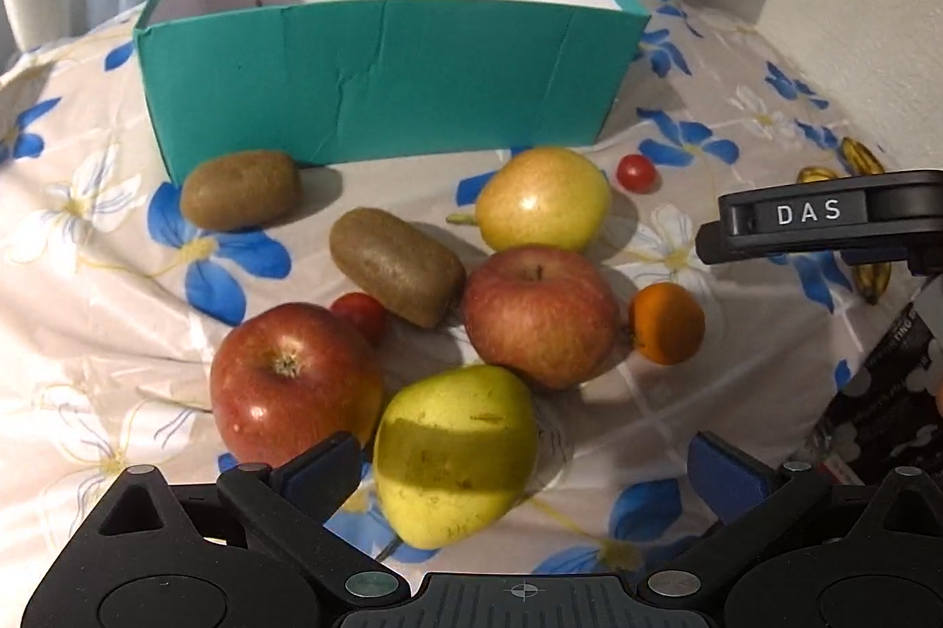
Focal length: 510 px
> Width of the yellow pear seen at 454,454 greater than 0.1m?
Nope
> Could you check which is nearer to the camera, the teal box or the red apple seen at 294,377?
Looks like the red apple.
